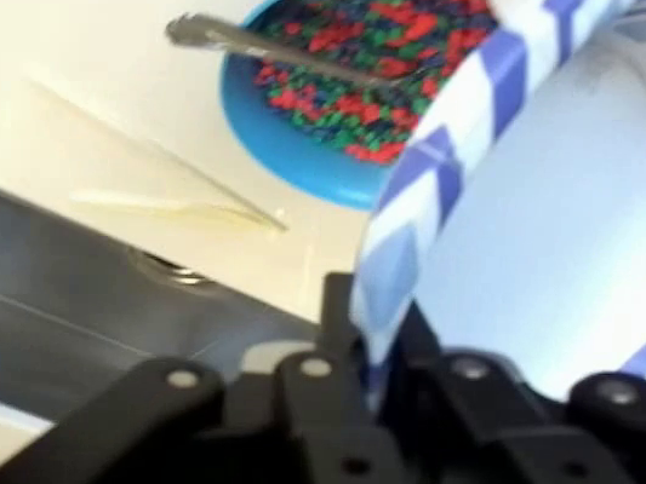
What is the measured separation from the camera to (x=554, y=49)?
134mm

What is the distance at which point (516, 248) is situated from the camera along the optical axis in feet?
0.643

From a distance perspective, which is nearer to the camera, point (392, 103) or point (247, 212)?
point (392, 103)

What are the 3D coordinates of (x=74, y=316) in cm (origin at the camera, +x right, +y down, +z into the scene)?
(-36.0, 10.8, 125.4)

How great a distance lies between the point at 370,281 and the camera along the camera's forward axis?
0.137 meters

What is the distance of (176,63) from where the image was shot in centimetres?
53.1

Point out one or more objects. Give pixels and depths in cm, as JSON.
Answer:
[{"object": "tilted plate", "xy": [569, 209], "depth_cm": 19.9}]

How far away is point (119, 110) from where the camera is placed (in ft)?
1.880

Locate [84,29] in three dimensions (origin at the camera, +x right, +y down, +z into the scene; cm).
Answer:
(-14.1, -12.6, 51.3)

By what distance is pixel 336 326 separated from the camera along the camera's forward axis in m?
0.145

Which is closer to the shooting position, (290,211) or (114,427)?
(114,427)

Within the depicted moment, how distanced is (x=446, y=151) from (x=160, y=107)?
0.457 meters

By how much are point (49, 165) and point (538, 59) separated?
0.550 m

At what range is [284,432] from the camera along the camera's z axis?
0.118 metres

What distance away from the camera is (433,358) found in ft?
0.447

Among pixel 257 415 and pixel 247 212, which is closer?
pixel 257 415

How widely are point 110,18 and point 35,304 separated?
2.620ft

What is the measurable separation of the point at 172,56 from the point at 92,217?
0.208 m
